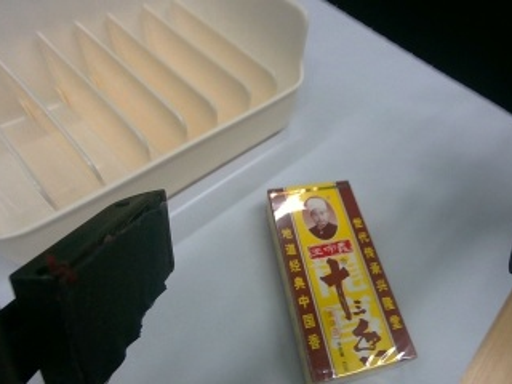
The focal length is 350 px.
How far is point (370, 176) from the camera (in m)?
0.29
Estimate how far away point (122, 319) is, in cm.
6.7
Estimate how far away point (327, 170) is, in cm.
28.3
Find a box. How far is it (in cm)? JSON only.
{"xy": [354, 341], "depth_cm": 18.4}
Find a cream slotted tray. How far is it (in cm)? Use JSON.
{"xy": [130, 90], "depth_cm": 22.6}
